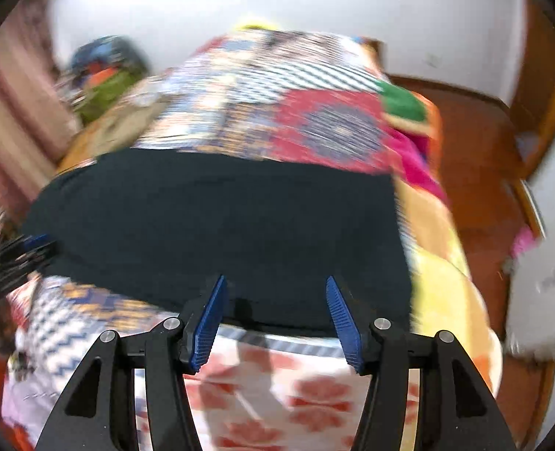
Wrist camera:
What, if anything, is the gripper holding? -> Nothing; its jaws are open.
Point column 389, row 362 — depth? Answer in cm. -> 5.4
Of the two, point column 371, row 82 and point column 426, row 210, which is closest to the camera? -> point column 426, row 210
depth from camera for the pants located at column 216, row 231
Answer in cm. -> 20.0
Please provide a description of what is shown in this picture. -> A piece of dark fabric lies on a colourful patchwork bedcover, with an open black gripper with blue fingertips in the foreground.
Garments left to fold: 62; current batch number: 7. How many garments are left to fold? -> There are 62 garments left to fold.
